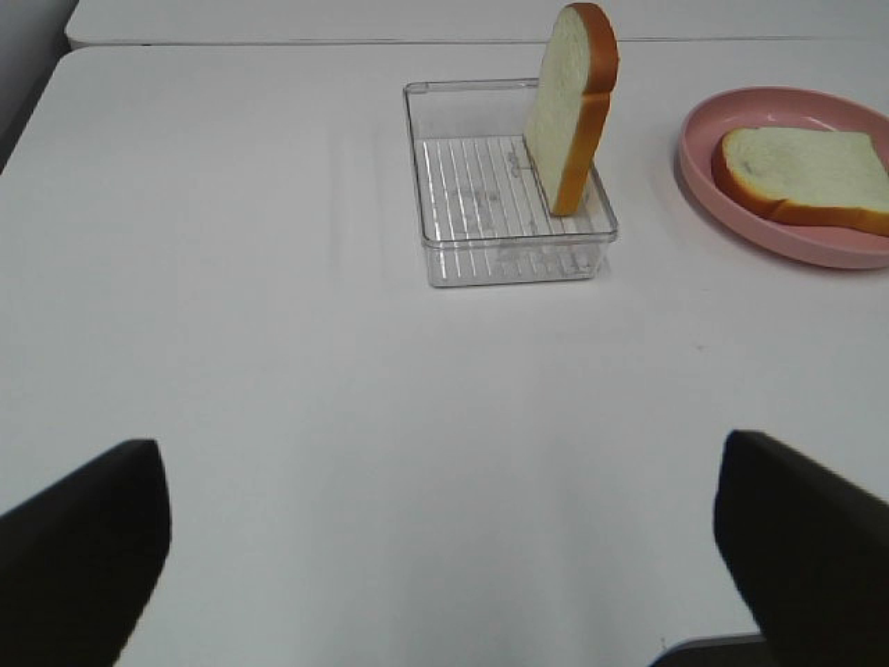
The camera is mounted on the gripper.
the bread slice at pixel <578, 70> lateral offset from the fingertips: 9.7 centimeters right.
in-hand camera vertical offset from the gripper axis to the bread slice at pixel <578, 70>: 5.5 centimeters up.
